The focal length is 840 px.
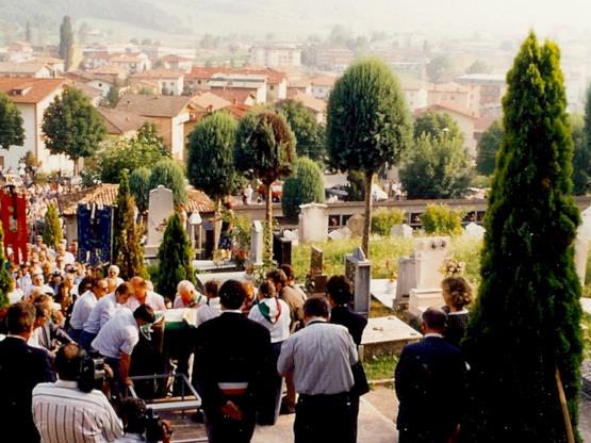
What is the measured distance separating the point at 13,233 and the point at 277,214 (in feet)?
88.6

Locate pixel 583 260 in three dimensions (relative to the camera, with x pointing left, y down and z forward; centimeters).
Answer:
(-470, 63, 1421)

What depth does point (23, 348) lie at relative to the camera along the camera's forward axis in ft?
16.2

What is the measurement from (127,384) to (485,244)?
9.95 ft

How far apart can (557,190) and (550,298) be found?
782 mm

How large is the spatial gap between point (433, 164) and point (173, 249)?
39.5 m

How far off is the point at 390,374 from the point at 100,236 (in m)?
8.30

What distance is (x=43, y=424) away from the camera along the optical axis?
4339 millimetres

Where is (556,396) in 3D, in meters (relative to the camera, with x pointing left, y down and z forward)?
(-1.90, 1.28, 6.34)

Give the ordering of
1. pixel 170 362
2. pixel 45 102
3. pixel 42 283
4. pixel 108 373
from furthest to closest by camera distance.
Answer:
pixel 45 102
pixel 42 283
pixel 170 362
pixel 108 373

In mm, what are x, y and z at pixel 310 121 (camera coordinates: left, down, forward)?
(-1163, -8024, 67463)

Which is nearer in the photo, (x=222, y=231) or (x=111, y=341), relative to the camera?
(x=111, y=341)

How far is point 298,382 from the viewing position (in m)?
5.60

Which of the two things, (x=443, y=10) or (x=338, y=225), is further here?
(x=443, y=10)

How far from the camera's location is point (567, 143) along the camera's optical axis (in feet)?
20.5

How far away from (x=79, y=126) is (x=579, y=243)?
177 ft

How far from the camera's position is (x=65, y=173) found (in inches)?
2717

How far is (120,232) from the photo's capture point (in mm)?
12912

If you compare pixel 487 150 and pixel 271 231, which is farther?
pixel 487 150

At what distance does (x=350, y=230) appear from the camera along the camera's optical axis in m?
25.3

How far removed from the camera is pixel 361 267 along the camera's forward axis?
1117 centimetres

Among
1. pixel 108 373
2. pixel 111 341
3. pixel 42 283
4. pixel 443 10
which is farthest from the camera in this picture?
pixel 443 10

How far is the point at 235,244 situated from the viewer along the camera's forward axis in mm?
19885
